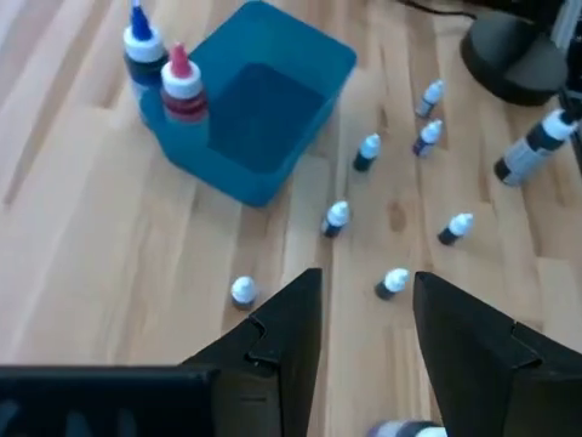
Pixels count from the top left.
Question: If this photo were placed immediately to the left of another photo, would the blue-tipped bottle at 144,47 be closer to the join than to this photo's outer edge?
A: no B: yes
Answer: A

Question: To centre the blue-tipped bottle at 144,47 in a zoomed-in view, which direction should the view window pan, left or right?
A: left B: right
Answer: A

